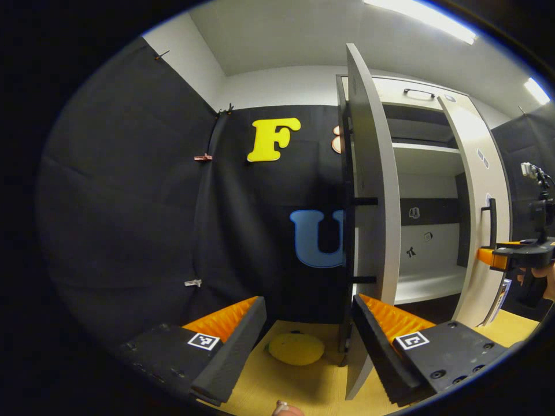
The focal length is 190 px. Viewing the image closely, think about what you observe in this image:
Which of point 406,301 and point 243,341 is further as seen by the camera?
point 406,301

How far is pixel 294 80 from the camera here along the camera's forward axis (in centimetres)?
123.8

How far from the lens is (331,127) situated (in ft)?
3.412

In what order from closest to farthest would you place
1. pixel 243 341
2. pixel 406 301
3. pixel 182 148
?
pixel 243 341, pixel 406 301, pixel 182 148

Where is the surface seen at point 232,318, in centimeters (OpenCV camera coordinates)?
(-3.4, 8.4, 10.3)

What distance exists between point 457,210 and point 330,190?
0.662 m

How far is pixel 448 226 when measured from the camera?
1.678 ft

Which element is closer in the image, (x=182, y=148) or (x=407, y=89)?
(x=407, y=89)

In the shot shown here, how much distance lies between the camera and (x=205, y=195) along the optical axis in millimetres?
983

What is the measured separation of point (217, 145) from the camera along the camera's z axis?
1076mm

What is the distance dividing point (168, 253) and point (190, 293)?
27.0cm

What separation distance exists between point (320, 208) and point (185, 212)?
70.9cm

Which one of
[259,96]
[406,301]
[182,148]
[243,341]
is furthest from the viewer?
[259,96]

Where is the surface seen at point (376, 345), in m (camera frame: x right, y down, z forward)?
(0.048, 0.085, 0.062)

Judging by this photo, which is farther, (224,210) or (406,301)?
(224,210)

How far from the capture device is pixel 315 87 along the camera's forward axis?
1.182 m

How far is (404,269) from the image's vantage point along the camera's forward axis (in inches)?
21.65

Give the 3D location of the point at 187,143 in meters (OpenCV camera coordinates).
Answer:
(-0.503, -0.392, 0.863)

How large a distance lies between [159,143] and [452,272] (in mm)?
1369

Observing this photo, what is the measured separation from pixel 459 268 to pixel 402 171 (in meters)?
0.524

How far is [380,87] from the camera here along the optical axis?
0.422 metres

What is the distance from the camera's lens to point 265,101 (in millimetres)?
1186

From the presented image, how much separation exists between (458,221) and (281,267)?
91.3cm
